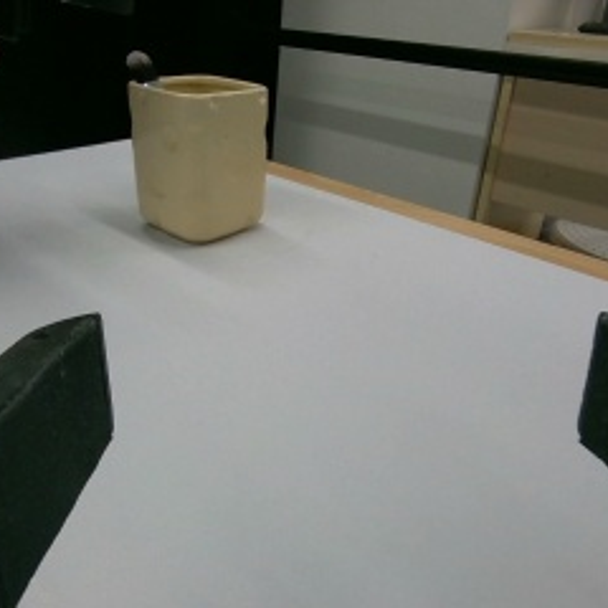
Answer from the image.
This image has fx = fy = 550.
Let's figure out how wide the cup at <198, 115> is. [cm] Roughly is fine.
10
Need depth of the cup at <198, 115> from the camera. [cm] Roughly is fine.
37
